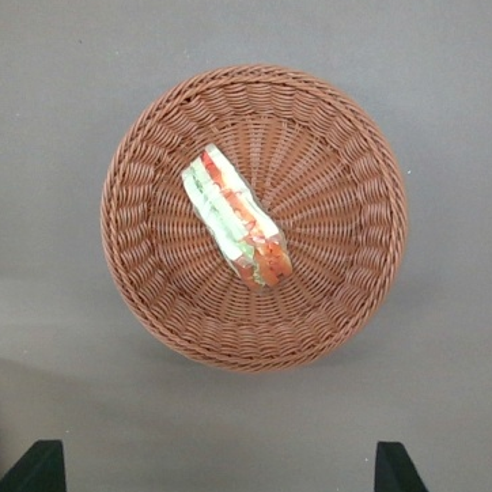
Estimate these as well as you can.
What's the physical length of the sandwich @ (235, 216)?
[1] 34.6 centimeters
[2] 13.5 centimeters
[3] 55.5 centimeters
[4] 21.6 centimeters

2

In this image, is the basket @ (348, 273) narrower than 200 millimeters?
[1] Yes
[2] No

2

